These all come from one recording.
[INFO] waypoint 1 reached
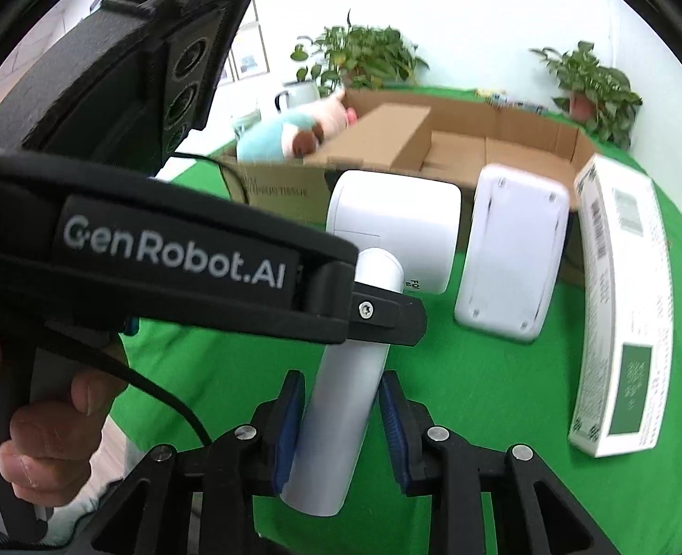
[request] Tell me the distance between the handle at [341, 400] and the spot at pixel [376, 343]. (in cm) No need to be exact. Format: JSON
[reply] {"value_cm": 2}
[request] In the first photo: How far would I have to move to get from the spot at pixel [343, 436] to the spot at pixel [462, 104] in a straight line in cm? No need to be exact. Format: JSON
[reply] {"value_cm": 45}
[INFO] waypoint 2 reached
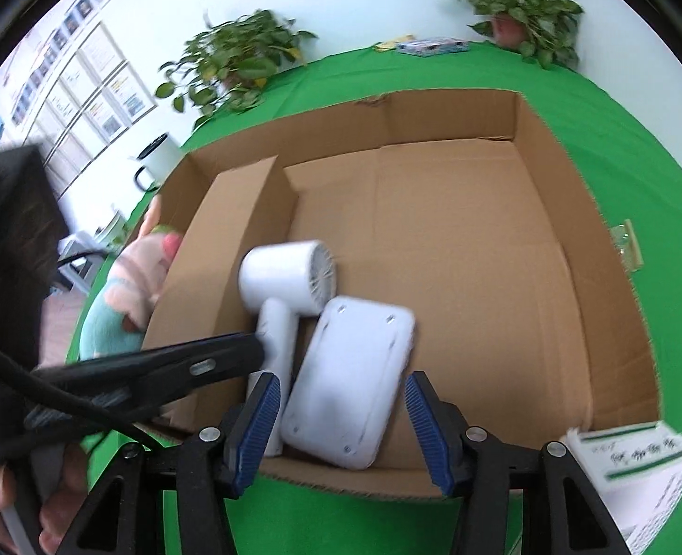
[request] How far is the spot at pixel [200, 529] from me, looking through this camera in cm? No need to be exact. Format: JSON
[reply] {"value_cm": 4}
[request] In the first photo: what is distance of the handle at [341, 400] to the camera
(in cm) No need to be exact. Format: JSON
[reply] {"value_cm": 9}
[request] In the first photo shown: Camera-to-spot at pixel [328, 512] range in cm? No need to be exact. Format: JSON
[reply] {"value_cm": 9}
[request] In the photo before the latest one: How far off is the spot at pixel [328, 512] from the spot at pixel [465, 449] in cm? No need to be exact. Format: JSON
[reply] {"value_cm": 7}
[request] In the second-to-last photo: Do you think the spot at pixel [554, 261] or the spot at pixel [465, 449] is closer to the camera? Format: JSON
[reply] {"value": "spot at pixel [465, 449]"}
